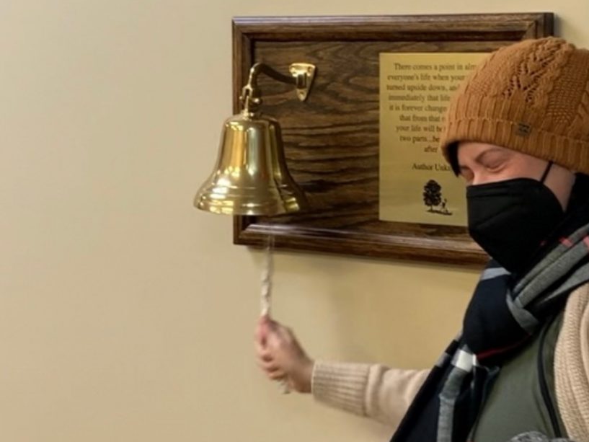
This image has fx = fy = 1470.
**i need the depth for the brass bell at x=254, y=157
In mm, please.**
2179

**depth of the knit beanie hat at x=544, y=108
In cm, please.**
185.9

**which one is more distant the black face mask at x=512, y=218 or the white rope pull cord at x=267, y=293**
white rope pull cord

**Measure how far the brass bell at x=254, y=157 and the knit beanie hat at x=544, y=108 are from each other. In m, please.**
0.508

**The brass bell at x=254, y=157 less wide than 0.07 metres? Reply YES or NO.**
NO

